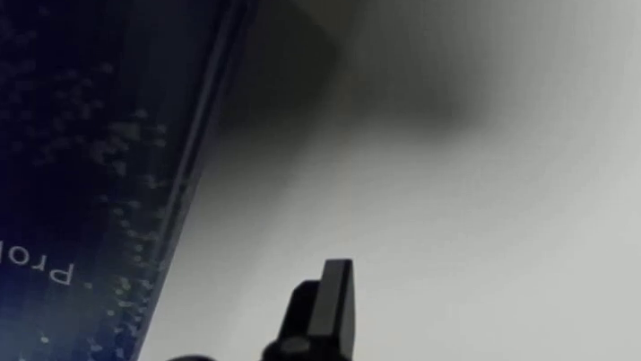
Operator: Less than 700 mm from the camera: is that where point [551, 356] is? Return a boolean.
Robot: True
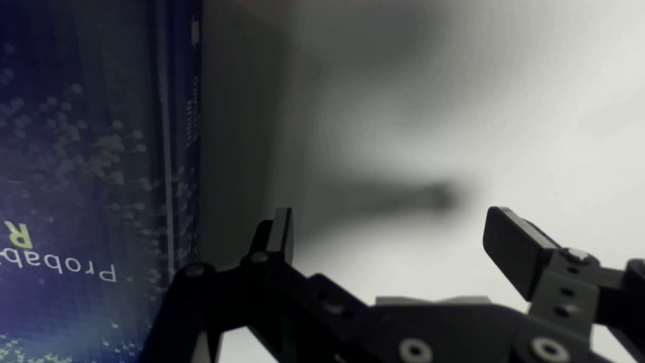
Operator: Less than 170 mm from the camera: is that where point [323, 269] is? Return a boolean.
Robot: False
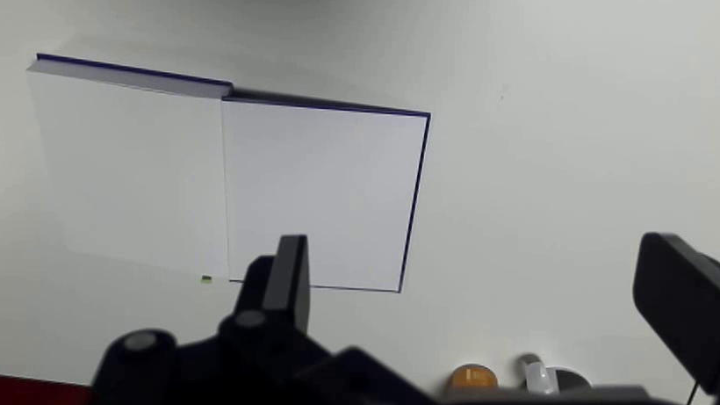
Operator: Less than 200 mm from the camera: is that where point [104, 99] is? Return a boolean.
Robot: False
